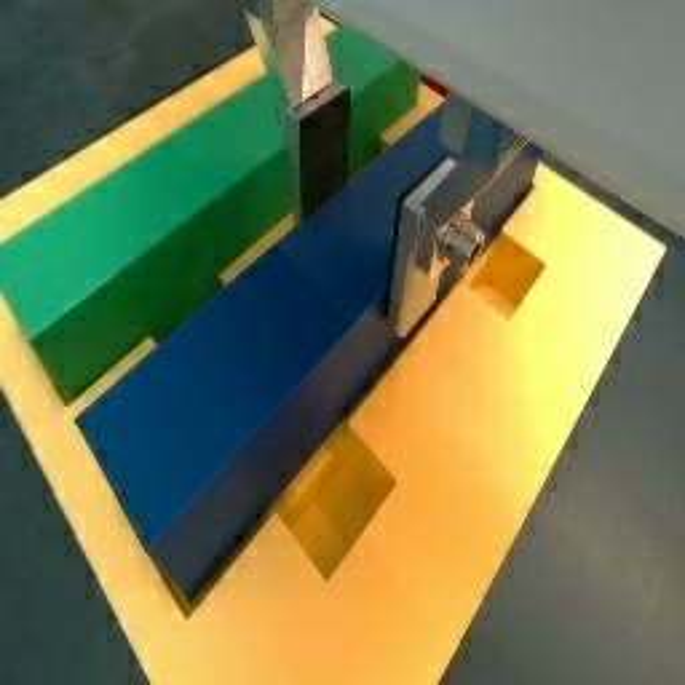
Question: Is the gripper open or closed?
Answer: Partly open, fingers apart

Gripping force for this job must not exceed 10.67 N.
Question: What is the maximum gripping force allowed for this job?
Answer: The maximum gripping force allowed is 10.67 N.

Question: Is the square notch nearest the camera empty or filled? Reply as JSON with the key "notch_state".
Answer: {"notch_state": "empty"}

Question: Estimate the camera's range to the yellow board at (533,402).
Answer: Approx. 149 mm

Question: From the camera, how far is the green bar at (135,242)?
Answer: Approx. 143 mm

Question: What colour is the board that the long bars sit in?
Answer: Yellow

